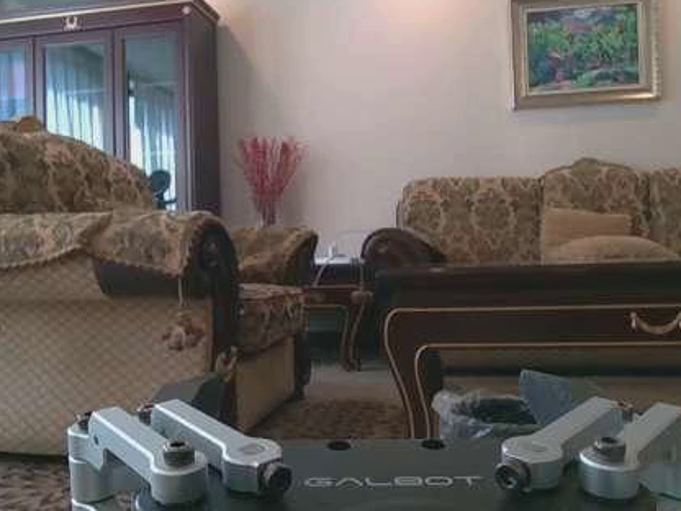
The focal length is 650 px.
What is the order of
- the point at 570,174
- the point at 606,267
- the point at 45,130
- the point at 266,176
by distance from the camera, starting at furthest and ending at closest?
1. the point at 266,176
2. the point at 570,174
3. the point at 45,130
4. the point at 606,267

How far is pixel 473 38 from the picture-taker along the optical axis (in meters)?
3.677

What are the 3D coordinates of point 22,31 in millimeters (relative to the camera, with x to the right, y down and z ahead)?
(-1874, -1316, 3729)

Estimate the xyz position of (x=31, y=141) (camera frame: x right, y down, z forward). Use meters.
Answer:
(-0.915, -0.338, 1.892)

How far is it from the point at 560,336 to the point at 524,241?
1.776 m

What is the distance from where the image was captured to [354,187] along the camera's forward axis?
3795mm

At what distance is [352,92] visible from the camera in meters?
3.803

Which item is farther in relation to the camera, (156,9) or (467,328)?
(156,9)

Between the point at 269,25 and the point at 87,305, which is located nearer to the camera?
the point at 87,305

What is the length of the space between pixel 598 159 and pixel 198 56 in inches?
91.65

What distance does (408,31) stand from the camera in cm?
374.5

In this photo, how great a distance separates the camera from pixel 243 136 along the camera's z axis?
3920 millimetres

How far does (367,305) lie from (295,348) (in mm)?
551

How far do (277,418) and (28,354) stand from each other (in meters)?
0.838

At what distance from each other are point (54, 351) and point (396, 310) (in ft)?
2.863

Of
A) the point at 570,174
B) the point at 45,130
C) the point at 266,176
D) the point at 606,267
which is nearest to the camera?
the point at 606,267

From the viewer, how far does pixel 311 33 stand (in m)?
3.850

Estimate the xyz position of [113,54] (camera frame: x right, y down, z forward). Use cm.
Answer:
(-129.1, -114.4, 362.5)

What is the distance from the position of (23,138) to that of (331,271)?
148.9 cm

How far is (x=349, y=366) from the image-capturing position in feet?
9.881

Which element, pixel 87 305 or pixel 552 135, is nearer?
pixel 87 305

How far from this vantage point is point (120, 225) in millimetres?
1496

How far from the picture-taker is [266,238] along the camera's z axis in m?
2.415
